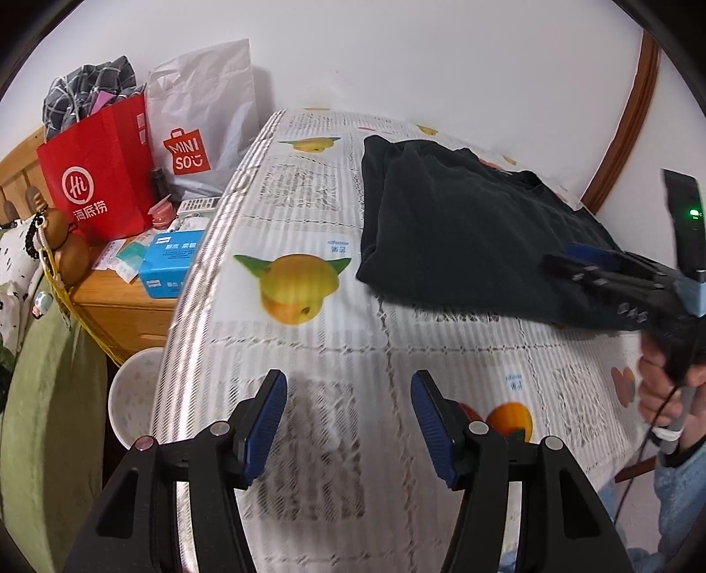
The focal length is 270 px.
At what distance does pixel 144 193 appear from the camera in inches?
14.48

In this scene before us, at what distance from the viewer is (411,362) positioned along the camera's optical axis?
156 mm

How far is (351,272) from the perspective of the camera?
0.632 ft

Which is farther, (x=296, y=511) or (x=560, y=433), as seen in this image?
(x=560, y=433)

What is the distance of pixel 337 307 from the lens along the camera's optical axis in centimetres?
17.1

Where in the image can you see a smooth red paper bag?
(97, 176)

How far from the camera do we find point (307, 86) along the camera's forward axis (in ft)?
1.376

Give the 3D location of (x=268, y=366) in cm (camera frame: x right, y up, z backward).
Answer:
(-4.3, -3.5, -13.8)

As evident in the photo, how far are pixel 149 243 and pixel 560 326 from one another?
60.8 cm

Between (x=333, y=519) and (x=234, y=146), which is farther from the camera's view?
(x=234, y=146)

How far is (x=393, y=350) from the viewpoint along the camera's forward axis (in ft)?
0.521

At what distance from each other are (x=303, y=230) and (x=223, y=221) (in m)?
0.071

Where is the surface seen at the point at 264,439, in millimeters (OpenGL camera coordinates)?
(-28, -46, -79)

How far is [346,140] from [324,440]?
0.384 metres

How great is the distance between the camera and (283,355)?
14.4 centimetres

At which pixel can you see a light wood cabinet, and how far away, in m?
(128, 308), 0.329 m

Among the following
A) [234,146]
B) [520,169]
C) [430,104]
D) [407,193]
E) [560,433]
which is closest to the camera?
[560,433]

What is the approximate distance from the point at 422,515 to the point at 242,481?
0.099 metres

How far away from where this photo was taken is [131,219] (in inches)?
14.61
